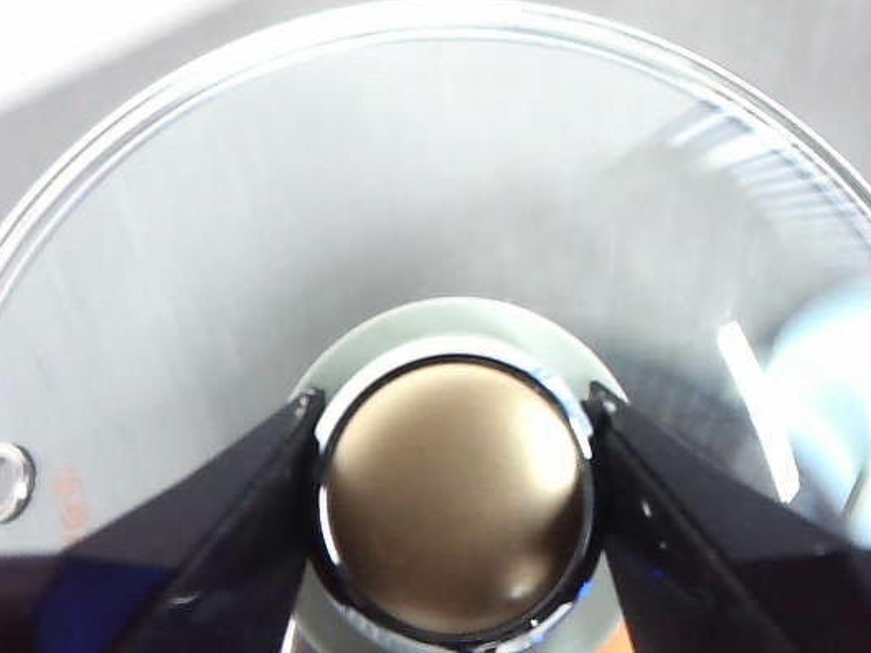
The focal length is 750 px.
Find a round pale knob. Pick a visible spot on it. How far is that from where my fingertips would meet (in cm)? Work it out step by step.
Where the fingertips would meet: pixel (454, 409), depth ~ 13.3 cm
Round pale knob: pixel (454, 479), depth ~ 10.4 cm
Forward = object depth - fingertip depth = 10.4 - 13.3 = -2.9 cm
Right of the fingertips ~ 0.0 cm
Down from the fingertips ~ 0.4 cm
Total distance = sqrt(forward**2 + right**2 + down**2) = sqrt((-2.9)**2 + 0.0**2 + 0.4**2) = 2.9 cm
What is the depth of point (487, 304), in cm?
15.3
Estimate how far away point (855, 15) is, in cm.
59.0
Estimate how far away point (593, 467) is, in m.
0.115
